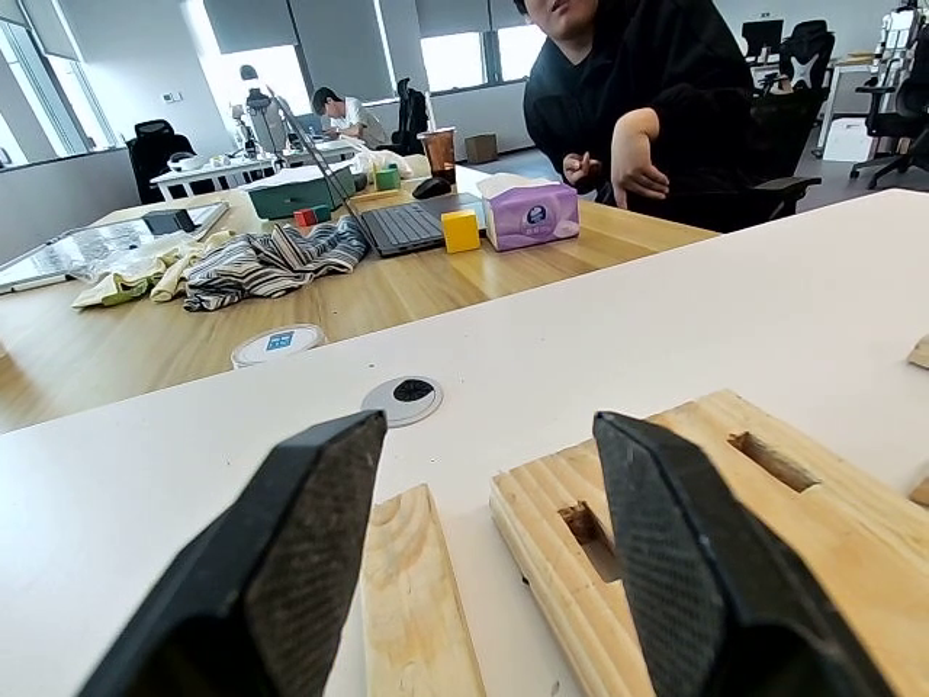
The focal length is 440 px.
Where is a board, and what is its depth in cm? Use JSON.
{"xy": [417, 638], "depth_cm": 15.3}
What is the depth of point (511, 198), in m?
0.572
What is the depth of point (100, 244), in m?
0.893
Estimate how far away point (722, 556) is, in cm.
5.5
